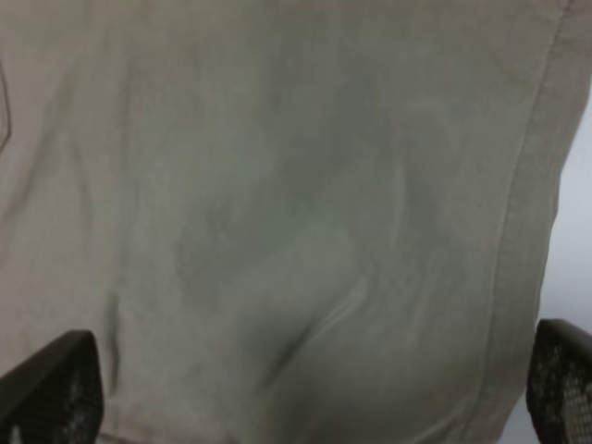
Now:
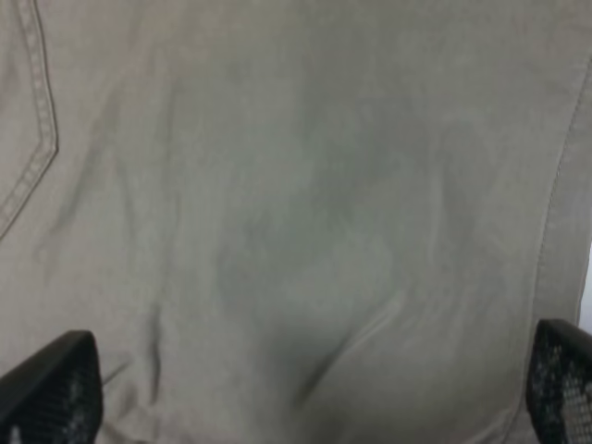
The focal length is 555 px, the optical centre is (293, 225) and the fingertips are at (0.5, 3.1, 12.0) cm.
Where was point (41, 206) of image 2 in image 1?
out of view
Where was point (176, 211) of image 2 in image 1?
[133, 198]
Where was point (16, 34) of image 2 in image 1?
out of view
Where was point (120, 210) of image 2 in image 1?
[75, 196]
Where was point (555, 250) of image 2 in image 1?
[516, 240]
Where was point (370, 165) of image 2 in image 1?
[332, 154]
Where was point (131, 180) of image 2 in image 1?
[86, 166]
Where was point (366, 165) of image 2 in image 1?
[328, 154]
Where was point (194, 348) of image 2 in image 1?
[154, 338]
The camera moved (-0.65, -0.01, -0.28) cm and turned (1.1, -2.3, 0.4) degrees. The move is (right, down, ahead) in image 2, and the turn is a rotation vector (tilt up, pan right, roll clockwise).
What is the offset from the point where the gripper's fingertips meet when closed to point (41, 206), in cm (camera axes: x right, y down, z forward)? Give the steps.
Match in image 1: out of view, so can't triangulate
Estimated depth ≈ 22.5 cm
Right of the camera = (x - centre x) · depth / focal length = (41 - 293) · 22.5 / 555 = -10.2 cm
Down from the camera = (y - centre y) · depth / focal length = (206 - 225) · 22.5 / 555 = -0.8 cm
Offset = (right, down, depth) - fingertips = (-10.2, -0.8, 22.5) - (0.5, 3.1, 12.0) = (-10.7, -3.9, 10.5) cm
Between the fingers? no
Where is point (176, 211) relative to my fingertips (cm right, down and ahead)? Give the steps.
Match in image 1: (133, 198)
Lens distortion: small
With the camera's turn undone = (133, 198) rotated by (-1.1, 2.3, -0.4) degrees = (157, 210)
Disparity in x = 157 - 176 = -19 px
Pixels from centre = 157 - 293 = -136 px
Depth = (focal length · move right - pixels from centre · move ahead) / disparity = (555 · (-0.65) - (-136) · (-0.28)) / (-19) = (-360.75 - 38.08) / (-19) = -398.83 / (-19) = 21.0 cm
Right of the camera = (x - centre x) · depth / focal length = (176 - 293) · 21.0 / 555 = -4.4 cm
Down from the camera = (y - centre y) · depth / focal length = (211 - 225) · 21.0 / 555 = -0.5 cm
Offset = (right, down, depth) - fingertips = (-4.4, -0.5, 21.0) - (0.5, 3.1, 12.0) = (-4.9, -3.6, 9.0) cm
Between the fingers? no
